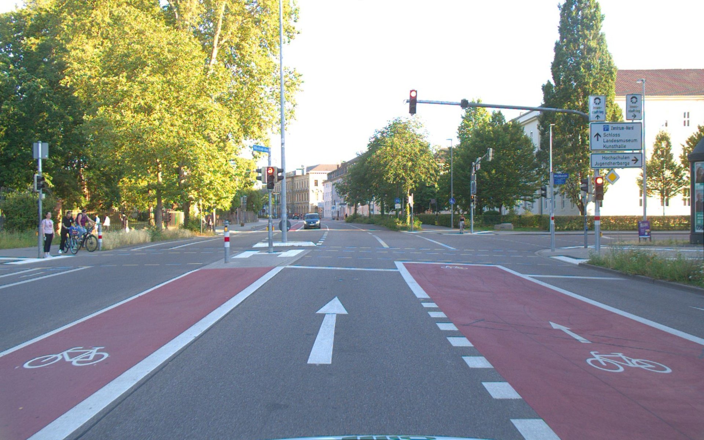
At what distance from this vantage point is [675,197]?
6478 centimetres

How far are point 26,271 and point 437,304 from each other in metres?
14.3

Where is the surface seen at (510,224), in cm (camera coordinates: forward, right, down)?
(5362, 1383, 66)

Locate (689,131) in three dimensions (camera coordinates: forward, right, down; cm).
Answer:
(6482, 3627, -889)

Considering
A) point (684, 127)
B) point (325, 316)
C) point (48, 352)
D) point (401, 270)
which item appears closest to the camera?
point (48, 352)

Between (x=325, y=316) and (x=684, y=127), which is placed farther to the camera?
(x=684, y=127)

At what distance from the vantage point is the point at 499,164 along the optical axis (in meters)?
56.6

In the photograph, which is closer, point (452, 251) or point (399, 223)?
point (452, 251)

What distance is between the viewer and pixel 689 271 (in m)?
14.3

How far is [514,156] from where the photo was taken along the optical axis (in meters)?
57.7

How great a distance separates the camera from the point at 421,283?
44.0 feet

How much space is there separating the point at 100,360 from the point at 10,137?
191 ft

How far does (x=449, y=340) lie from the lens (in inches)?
290

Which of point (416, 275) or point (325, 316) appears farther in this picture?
point (416, 275)

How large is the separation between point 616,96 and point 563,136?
551 inches

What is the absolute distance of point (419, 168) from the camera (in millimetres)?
54352

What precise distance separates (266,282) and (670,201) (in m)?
63.4

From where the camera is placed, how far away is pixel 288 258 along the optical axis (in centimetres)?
2014

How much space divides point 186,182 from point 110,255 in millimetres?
25752

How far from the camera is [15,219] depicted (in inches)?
1644

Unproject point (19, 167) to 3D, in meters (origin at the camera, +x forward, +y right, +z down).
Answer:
(52.85, -30.17, -4.19)

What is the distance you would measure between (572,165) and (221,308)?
49.8 metres

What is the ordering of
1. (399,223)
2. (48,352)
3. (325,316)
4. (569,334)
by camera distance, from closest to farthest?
1. (48,352)
2. (569,334)
3. (325,316)
4. (399,223)
